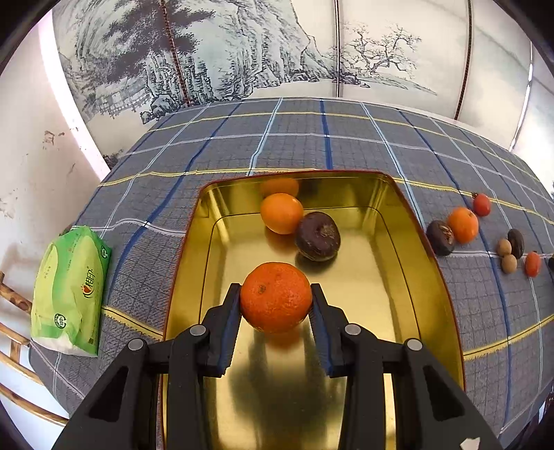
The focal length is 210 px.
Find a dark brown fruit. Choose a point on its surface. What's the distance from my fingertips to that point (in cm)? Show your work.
Where the fingertips would meet: at (275, 291), depth ~ 13.1 cm
Dark brown fruit: at (318, 238), depth ~ 16.4 cm
Ahead = object depth - fingertip depth = 16.4 - 13.1 = 3.3 cm
Right of the fingertips ~ 3.3 cm
Down from the fingertips ~ -3.3 cm
Distance = sqrt(ahead**2 + right**2 + down**2) = sqrt(3.3**2 + 3.3**2 + (-3.3)**2) = 5.7 cm
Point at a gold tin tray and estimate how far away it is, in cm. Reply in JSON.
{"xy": [276, 399], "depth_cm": 11.7}
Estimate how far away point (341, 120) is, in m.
0.363
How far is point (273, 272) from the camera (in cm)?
10.5
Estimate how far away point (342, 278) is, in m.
0.170
